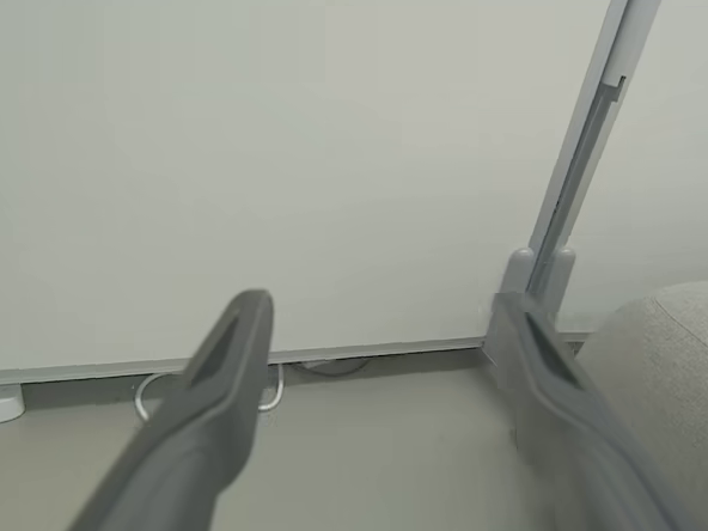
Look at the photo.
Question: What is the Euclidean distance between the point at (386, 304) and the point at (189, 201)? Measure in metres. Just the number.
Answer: 0.311

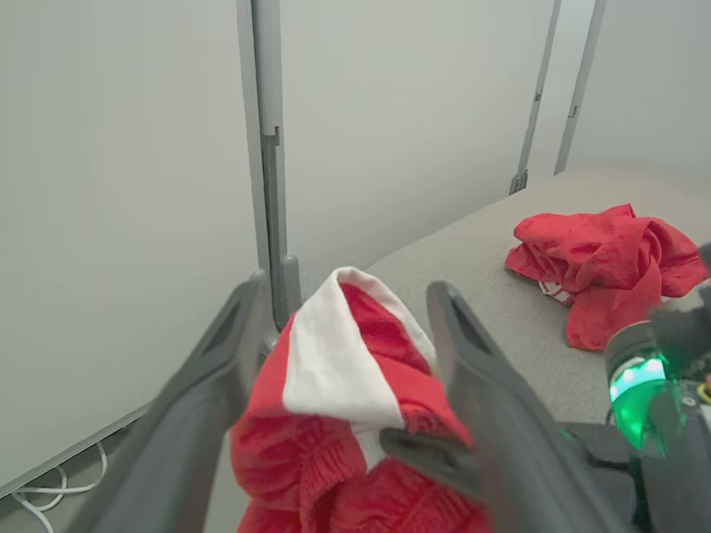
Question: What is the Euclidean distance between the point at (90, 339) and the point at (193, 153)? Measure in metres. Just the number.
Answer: 0.318

